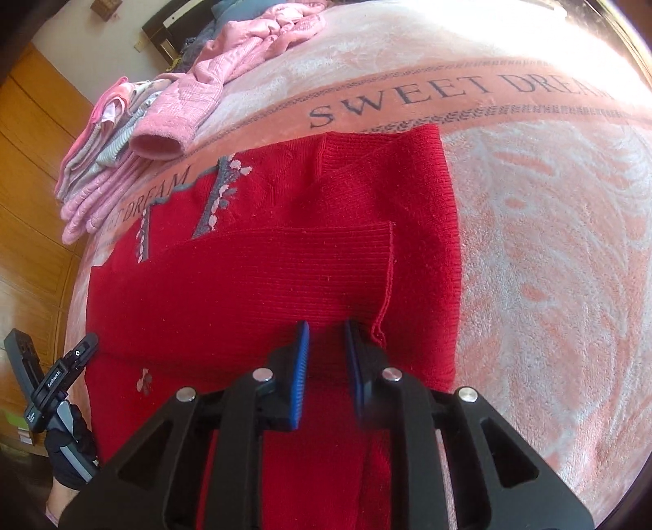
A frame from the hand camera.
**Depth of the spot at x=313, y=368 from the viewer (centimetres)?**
11.8

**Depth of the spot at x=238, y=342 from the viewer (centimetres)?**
13.1

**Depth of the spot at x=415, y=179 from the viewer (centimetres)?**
12.5

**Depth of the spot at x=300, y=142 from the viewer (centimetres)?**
18.8

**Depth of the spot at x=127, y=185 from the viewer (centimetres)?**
39.1

